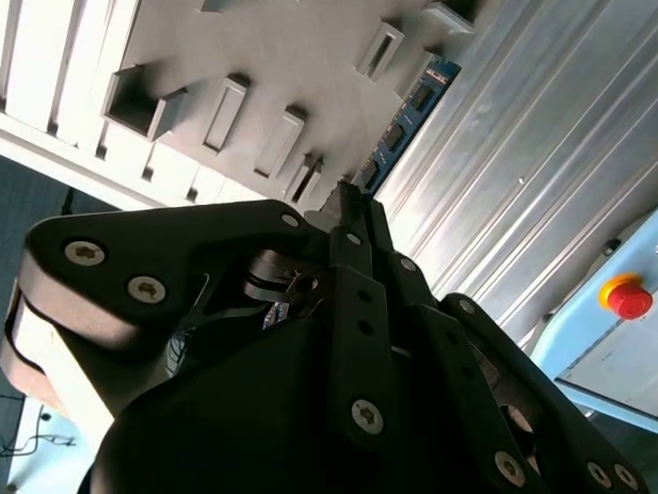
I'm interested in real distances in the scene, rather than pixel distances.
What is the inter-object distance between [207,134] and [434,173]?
0.596 feet

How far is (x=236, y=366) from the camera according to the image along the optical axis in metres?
0.07

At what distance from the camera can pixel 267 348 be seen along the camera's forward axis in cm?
7.9

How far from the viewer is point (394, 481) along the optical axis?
66 millimetres

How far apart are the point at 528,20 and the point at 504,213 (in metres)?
0.15

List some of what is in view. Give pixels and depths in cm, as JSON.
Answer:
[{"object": "plate", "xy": [253, 46], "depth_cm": 29.5}, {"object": "red stop button", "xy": [627, 297], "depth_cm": 33.3}, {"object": "ram", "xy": [412, 104], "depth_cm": 15.7}]

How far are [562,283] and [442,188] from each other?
0.16 meters

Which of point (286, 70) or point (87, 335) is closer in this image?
point (87, 335)

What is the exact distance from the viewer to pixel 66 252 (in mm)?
74

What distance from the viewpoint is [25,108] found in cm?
32.5

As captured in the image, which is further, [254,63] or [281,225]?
[254,63]

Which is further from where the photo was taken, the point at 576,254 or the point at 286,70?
the point at 576,254

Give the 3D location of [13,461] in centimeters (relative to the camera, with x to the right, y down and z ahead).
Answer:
(-124.2, 84.4, 163.9)

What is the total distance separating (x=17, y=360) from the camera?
0.09 m

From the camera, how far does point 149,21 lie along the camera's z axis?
287 mm

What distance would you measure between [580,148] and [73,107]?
402mm

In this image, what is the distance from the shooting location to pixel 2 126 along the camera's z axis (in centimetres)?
33.2

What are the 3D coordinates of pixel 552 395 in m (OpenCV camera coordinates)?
(0.054, 0.036, 0.102)
